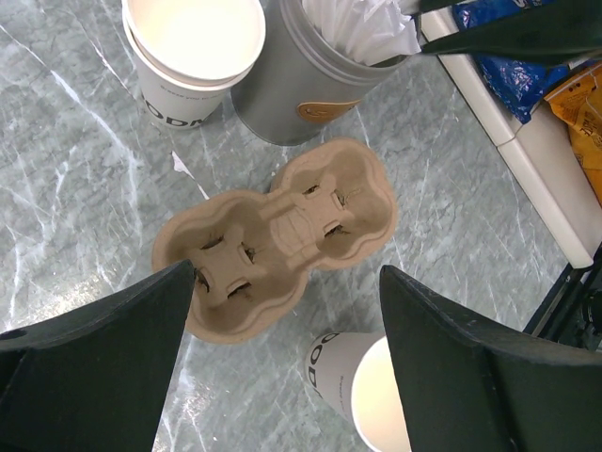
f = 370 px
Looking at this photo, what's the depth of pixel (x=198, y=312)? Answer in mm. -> 261 mm.
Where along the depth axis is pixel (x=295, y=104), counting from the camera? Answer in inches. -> 11.7 in.
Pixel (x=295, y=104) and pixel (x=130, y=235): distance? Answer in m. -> 0.178 m.
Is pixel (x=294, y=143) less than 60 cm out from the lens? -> Yes.
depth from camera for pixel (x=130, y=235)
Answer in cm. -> 31.3 cm.
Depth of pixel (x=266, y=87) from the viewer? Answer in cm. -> 29.8 cm.
